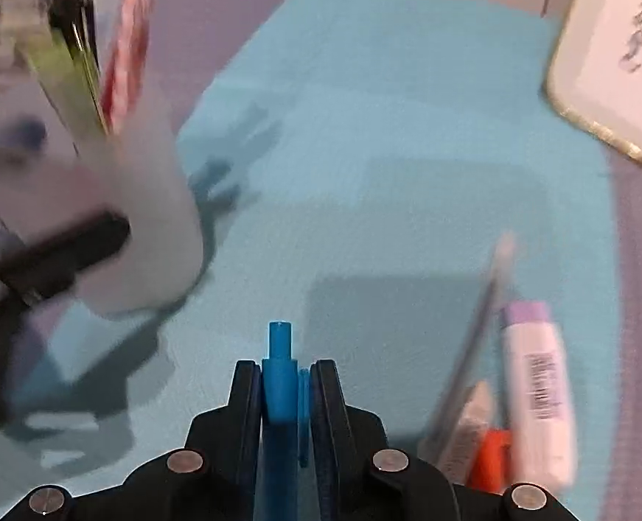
3D distance between the point at (x=562, y=261) and the point at (x=415, y=106):
12 cm
distance from camera to the point at (x=562, y=261):
20 cm
lens-to-point at (x=405, y=169) distance:
23 cm
the point at (x=334, y=215) camera distance:
22 cm
greater camera distance (the point at (x=93, y=373), the point at (x=587, y=73)):
The point at (x=587, y=73)
the point at (x=553, y=102) depth from viewpoint:
25 cm
